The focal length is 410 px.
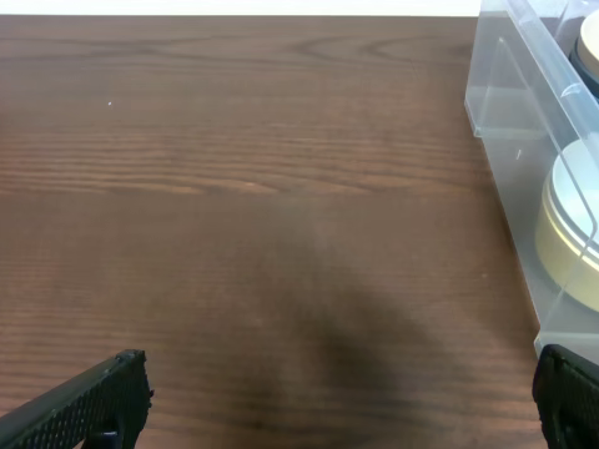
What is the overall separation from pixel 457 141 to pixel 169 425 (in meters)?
0.326

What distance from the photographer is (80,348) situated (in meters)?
0.254

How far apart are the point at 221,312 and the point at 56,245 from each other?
0.457ft

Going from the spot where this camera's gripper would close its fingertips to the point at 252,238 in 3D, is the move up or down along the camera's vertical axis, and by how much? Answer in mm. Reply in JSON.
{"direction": "up", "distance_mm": 23}

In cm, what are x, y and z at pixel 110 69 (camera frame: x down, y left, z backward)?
(-17.7, 21.3, -47.6)

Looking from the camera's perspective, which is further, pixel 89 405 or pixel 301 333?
pixel 301 333

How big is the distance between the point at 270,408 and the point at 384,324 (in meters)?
0.085

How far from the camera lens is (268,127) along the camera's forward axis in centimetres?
39.4

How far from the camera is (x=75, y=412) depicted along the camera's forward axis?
73mm

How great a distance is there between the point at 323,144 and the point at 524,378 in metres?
0.248

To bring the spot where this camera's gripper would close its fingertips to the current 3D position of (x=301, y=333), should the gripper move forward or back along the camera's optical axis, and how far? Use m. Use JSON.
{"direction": "forward", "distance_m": 0.158}

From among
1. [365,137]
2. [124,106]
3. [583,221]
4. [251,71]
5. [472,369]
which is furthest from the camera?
[251,71]

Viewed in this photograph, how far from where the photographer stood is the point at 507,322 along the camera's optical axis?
0.823 feet

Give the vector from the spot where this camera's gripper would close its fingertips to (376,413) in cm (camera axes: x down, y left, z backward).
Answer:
(7.0, -3.6, -12.5)

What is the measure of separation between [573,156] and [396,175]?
16.2cm

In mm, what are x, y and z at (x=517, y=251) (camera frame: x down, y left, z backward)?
(20, -159, -282)

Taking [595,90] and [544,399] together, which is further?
[595,90]

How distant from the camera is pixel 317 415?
0.725 feet

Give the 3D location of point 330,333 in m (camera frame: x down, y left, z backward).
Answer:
(0.068, -0.020, -0.252)

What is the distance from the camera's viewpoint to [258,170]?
354mm

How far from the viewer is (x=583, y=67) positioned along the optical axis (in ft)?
0.936

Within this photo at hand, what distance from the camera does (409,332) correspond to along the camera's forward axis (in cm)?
25.0

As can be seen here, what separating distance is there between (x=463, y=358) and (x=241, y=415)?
0.438 ft

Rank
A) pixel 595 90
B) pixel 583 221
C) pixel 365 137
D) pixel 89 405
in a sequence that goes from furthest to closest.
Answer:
1. pixel 365 137
2. pixel 595 90
3. pixel 583 221
4. pixel 89 405

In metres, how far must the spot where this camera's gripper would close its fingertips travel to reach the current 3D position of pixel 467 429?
0.163

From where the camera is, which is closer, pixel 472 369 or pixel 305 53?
pixel 472 369

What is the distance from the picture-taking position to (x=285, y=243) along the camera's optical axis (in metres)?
0.300
